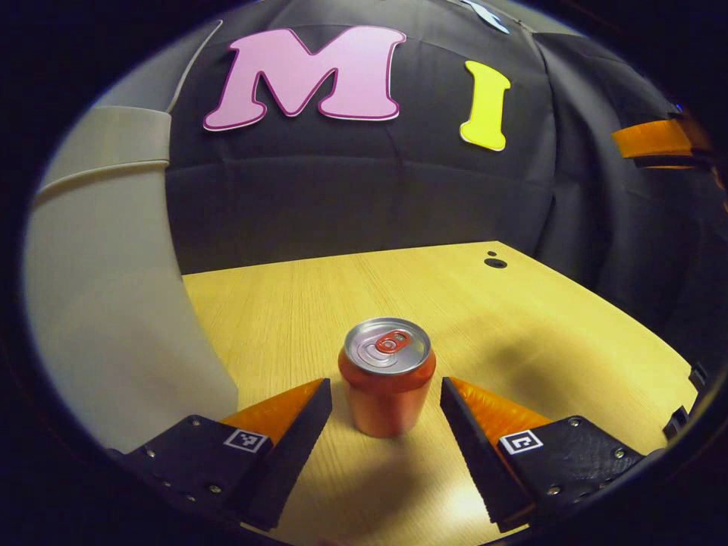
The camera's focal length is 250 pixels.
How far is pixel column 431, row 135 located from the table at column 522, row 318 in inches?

It's about 16.9 inches.

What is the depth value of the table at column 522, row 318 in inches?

Looks like 12.5 inches.

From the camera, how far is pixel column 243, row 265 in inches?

19.2 inches or so.

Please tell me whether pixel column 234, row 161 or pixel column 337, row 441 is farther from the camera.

It's pixel column 234, row 161.

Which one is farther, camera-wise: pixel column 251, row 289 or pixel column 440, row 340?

Pixel column 251, row 289 sits farther back.

